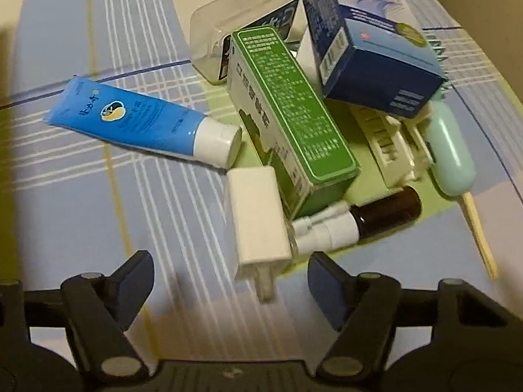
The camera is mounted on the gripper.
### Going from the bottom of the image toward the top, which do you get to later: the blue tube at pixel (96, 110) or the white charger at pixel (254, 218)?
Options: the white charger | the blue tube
the blue tube

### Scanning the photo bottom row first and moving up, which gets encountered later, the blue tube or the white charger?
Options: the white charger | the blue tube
the blue tube

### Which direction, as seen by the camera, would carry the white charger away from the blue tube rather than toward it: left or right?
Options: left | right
right

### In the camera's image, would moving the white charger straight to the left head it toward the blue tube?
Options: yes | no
yes

